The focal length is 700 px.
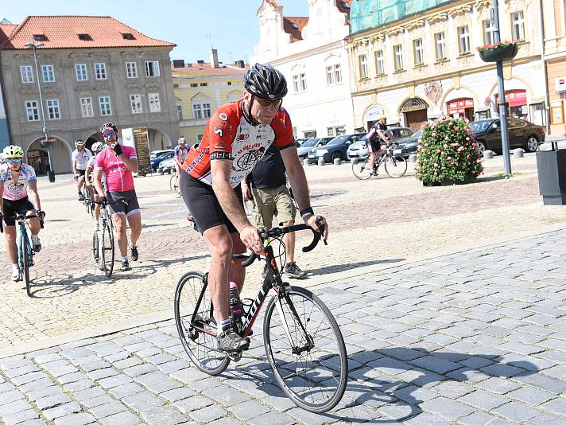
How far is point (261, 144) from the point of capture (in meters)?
4.27

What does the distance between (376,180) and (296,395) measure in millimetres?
16916

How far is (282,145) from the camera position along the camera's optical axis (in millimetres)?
4301

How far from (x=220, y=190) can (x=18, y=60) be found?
63.1 metres

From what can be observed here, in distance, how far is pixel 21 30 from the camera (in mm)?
63274

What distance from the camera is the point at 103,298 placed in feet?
24.1

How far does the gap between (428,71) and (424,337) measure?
41.9 metres

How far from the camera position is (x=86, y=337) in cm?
571

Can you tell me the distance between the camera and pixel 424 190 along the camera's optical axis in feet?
52.3

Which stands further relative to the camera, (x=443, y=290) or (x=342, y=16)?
(x=342, y=16)

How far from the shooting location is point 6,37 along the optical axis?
62.6 metres

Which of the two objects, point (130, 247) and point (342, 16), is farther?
point (342, 16)

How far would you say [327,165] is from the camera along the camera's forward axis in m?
33.4

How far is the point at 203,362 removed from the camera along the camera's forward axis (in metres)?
4.70

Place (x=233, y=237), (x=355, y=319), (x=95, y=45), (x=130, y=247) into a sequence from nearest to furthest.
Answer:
1. (x=233, y=237)
2. (x=355, y=319)
3. (x=130, y=247)
4. (x=95, y=45)

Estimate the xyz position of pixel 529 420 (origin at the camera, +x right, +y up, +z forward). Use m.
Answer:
(1.20, -1.01, 3.44)

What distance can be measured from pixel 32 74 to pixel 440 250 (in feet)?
198

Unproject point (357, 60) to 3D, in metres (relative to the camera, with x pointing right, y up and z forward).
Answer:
(5.28, 10.76, 50.16)

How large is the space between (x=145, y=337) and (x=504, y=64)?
3668cm

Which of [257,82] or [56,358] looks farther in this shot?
[56,358]

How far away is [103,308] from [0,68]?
5956cm

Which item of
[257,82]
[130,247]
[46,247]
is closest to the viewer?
[257,82]

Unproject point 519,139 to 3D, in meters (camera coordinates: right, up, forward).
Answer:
(9.27, 2.85, 27.76)
